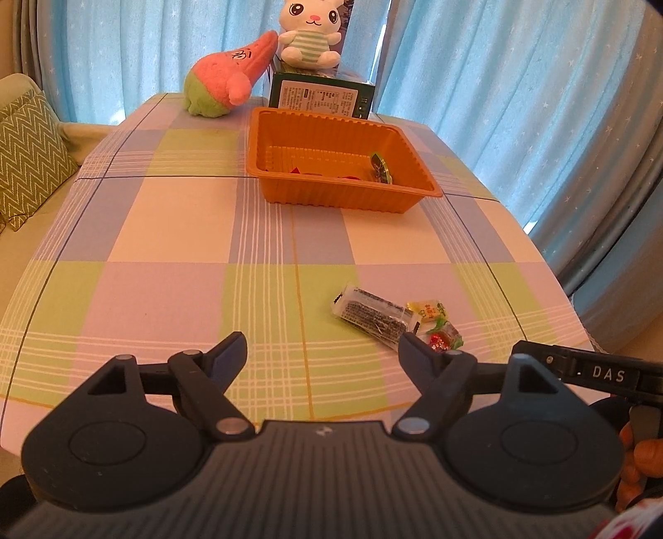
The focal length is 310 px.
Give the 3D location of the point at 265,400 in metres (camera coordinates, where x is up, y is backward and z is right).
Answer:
(-0.113, -0.236, -0.049)

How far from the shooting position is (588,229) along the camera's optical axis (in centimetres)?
93.9

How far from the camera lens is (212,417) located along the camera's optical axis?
2.42 inches

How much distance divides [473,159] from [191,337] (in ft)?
3.277

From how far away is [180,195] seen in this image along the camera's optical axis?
38.5cm

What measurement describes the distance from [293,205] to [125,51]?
987 mm

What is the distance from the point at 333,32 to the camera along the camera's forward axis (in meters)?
0.484

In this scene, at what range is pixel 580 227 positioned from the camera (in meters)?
0.974

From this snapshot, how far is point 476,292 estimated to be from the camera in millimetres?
379

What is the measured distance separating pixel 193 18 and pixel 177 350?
922 millimetres

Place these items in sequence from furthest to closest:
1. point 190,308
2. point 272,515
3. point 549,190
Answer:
point 549,190 → point 190,308 → point 272,515

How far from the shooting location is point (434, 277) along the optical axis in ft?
1.252

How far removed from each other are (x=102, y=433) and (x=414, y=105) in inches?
40.00

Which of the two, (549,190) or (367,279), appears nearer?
(367,279)

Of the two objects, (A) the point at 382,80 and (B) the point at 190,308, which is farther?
(A) the point at 382,80

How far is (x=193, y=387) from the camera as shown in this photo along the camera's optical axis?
0.074m

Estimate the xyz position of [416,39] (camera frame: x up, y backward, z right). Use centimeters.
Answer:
(66.0, -71.2, 27.0)
